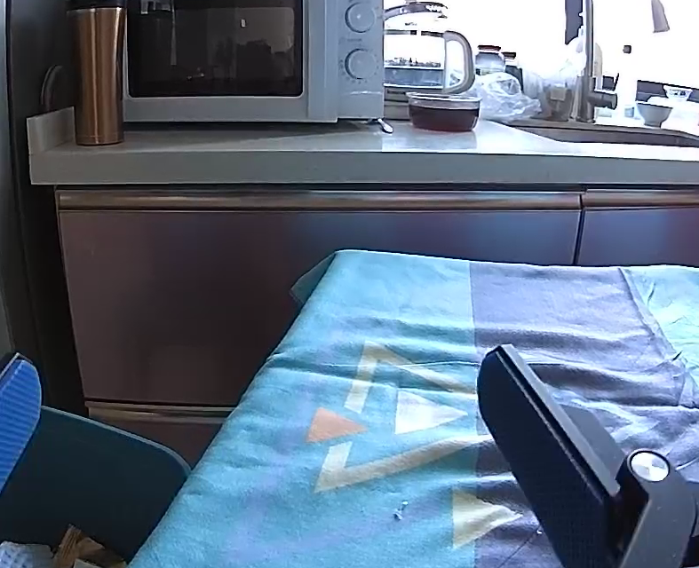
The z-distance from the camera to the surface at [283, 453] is 27.2 centimetres.
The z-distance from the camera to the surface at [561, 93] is 114.0 centimetres.
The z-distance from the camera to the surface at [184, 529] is 21.6 centimetres.
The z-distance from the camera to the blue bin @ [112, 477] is 34.5 centimetres.
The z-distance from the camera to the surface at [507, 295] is 46.9 centimetres.
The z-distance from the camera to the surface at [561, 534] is 8.0 centimetres.
